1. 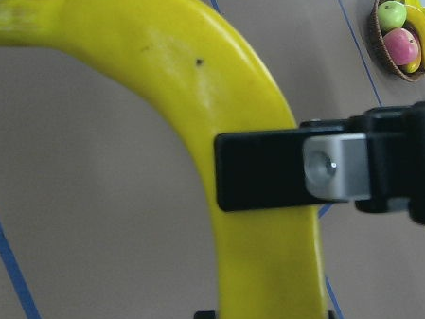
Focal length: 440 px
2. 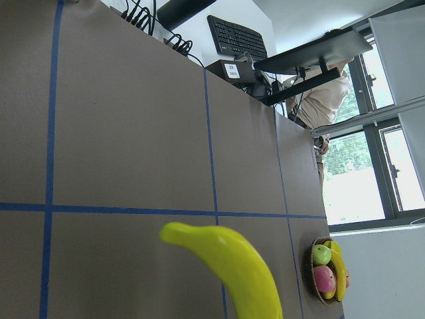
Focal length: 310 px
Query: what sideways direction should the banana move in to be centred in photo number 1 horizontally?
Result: right
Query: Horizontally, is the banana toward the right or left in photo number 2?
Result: right
